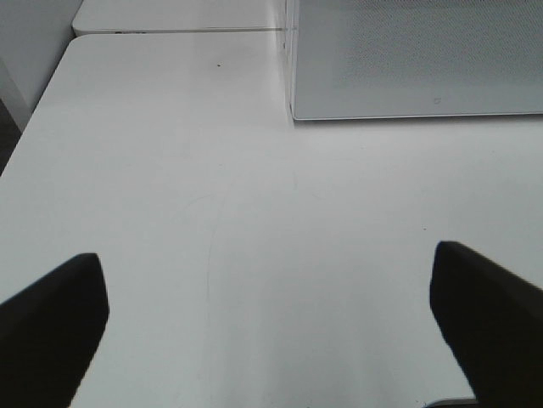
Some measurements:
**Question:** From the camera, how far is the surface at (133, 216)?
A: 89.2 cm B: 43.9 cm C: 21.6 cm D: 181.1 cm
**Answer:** B

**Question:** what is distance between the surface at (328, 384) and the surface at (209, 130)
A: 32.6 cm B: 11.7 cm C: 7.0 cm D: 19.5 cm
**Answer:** A

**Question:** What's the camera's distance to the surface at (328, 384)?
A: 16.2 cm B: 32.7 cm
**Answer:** B

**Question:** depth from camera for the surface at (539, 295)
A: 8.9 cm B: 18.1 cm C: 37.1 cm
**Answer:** A

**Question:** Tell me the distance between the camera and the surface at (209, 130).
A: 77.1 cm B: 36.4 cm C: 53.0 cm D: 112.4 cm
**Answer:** C

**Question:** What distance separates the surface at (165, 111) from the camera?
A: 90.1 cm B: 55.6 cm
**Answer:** B

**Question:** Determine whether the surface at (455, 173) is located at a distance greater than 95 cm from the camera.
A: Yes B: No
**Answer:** B

